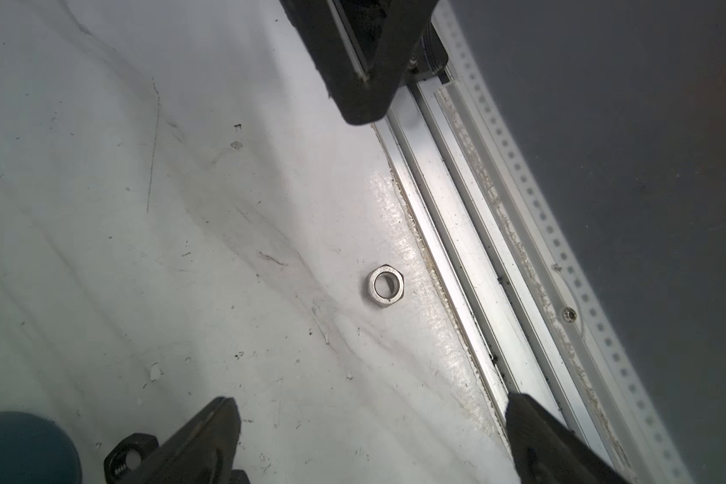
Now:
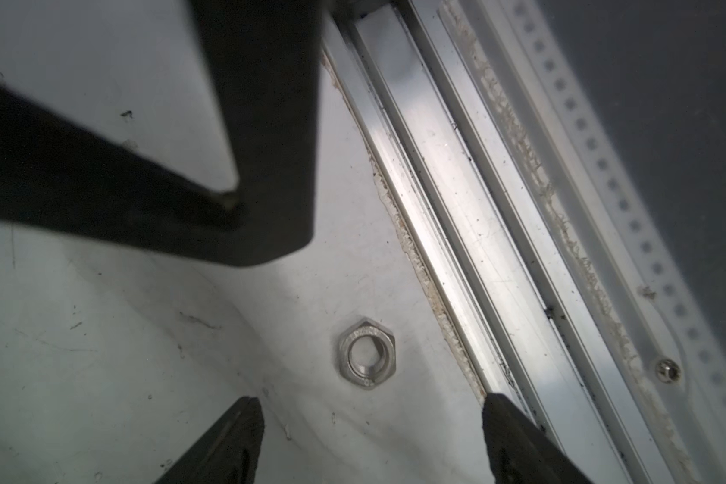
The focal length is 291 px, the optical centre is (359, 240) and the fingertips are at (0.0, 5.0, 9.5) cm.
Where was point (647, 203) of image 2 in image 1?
[556, 216]
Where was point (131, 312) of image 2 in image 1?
[226, 249]
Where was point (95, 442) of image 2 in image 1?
[189, 335]
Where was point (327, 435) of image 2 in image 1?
[353, 342]
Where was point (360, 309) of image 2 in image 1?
[380, 261]
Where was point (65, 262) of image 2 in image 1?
[184, 212]
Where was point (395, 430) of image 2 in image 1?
[399, 343]
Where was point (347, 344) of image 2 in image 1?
[371, 282]
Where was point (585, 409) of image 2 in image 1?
[521, 340]
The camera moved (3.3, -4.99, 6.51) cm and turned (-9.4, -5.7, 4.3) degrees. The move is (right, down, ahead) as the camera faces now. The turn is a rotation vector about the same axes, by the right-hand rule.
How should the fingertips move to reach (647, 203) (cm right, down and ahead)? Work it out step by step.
Same point in image 1: (556, 216)
Lens distortion: small
With the camera's turn undone = (556, 216) rotated by (9.4, 5.7, -4.3) degrees = (605, 145)
Shift in y = 145 − 203 = -58 px
Pixels from centre = 145 − 240 = -95 px
Depth = (focal length × move down − pixels from centre × move ahead) ÷ shift = (291 × (-4.99) − (-95) × 6.51) ÷ (-58) = (-1452.09 − (-618.45)) ÷ (-58) = -833.64 ÷ (-58) = 14.4 cm
Right of the camera = (x − centre x) × depth ÷ focal length = (647 − 359) × 14.4 ÷ 291 = 14.3 cm
Down from the camera = (y − centre y) × depth ÷ focal length = (203 − 240) × 14.4 ÷ 291 = -1.8 cm
From the fingertips = (right, down, depth) − fingertips = (14.3, -1.8, 14.4) − (0.0, 5.0, 9.5) = (14.3, -6.8, 4.9) cm
Between the fingers? no
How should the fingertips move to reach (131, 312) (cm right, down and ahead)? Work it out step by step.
Same point in image 1: (226, 249)
Lens distortion: small
With the camera's turn undone = (226, 249) rotated by (9.4, 5.7, -4.3) degrees = (258, 210)
Shift in x = 258 − 131 = 127 px
Pixels from centre = 258 − 359 = -101 px
Depth = (focal length × move right − pixels from centre × move ahead) ÷ shift = (291 × 3.3 − (-101) × 6.51) ÷ 127 = (960.3 − (-657.51)) ÷ 127 = 1617.81 ÷ 127 = 12.7 cm
Right of the camera ≈ -10.0 cm
Down from the camera ≈ 3.0 cm
From the fingertips = (right, down, depth) − fingertips = (-10.0, 3.0, 12.7) − (0.0, 5.0, 9.5) = (-10.0, -2.0, 3.2) cm
Between the fingers? no
